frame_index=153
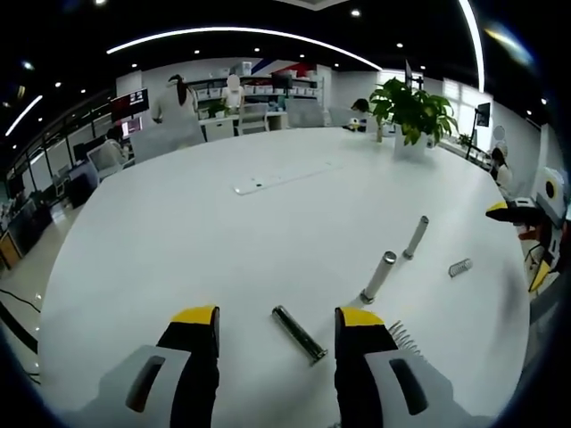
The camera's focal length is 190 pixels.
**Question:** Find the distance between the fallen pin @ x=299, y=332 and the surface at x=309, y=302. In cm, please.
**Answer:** 3.9

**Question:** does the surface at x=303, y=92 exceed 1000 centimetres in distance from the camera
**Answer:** no

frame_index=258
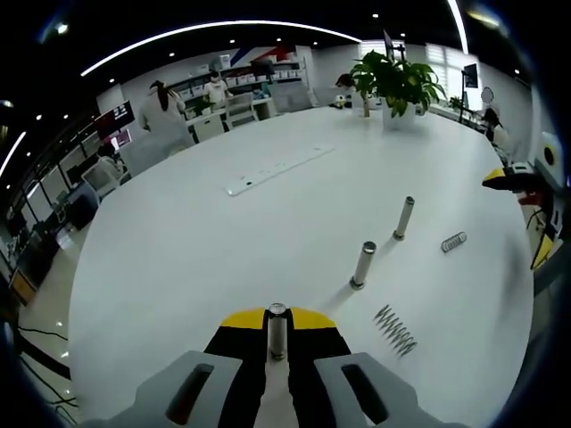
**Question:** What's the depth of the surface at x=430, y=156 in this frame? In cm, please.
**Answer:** 38.1

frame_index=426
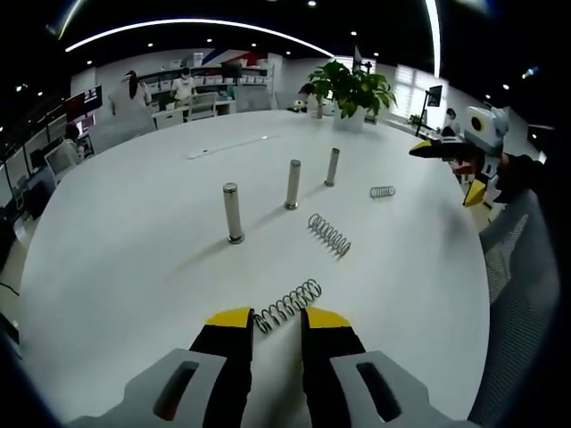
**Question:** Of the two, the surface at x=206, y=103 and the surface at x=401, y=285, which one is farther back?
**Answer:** surface at x=206, y=103

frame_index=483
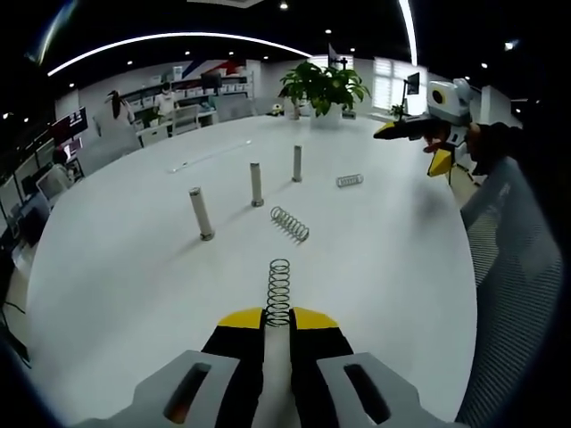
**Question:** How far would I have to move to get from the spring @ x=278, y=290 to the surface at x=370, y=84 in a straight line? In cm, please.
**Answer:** 581.2

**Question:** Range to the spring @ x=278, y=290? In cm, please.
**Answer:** 14.6

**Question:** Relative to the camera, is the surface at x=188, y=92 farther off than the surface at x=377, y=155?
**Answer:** yes

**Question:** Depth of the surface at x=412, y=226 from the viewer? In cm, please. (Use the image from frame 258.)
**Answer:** 21.8

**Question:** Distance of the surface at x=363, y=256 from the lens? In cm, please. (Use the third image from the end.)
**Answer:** 14.3

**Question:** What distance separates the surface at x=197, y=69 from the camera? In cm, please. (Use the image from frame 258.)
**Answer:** 343.2

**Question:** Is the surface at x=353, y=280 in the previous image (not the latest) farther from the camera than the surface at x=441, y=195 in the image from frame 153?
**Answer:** no

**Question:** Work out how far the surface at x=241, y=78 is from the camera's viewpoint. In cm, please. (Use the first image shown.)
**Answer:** 409.9

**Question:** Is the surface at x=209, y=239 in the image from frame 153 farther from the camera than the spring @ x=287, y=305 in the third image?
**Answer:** yes

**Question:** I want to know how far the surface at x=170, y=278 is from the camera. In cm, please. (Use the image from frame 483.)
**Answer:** 15.1

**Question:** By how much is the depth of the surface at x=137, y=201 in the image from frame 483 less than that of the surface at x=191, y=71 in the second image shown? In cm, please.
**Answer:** 310.6

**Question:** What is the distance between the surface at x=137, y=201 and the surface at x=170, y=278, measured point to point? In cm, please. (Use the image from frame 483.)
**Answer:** 21.8

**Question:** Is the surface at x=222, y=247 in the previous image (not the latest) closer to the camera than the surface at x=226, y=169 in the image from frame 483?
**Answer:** yes

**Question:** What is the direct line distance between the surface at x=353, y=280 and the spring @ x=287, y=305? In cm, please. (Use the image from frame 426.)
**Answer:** 6.2

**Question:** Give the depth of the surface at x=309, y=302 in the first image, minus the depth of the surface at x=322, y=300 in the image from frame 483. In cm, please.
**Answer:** 2.4

